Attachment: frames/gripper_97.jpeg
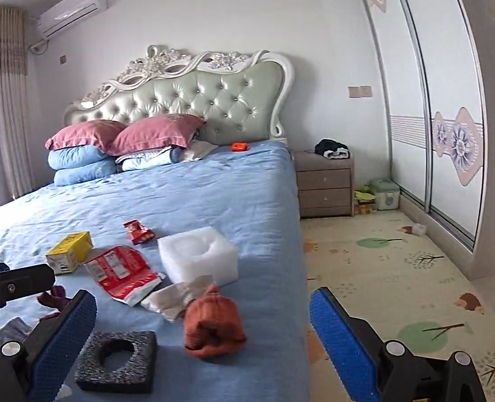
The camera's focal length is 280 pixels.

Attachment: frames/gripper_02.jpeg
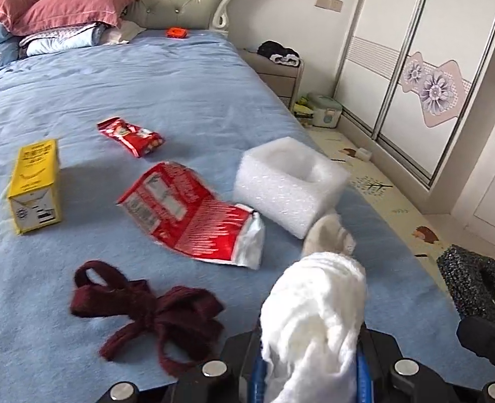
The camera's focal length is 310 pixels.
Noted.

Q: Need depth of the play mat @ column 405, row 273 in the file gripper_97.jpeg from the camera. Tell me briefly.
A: Roughly 112.8cm from the viewpoint.
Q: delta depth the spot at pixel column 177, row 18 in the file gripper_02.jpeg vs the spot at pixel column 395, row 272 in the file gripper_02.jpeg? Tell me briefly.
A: Roughly 137.1cm.
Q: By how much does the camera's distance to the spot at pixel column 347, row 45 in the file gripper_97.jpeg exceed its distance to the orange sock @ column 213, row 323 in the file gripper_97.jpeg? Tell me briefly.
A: Close to 165.3cm.
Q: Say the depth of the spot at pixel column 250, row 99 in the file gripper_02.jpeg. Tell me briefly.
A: About 61.9cm.
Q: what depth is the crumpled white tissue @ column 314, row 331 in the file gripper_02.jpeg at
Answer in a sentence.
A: I'd say 8.1cm.
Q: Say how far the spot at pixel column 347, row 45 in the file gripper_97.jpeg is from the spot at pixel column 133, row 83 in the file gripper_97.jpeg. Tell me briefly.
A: About 180.8cm, straight-line.
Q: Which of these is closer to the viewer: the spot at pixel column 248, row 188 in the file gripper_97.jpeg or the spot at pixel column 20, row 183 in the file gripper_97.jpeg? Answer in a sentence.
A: The spot at pixel column 248, row 188 in the file gripper_97.jpeg is nearer.
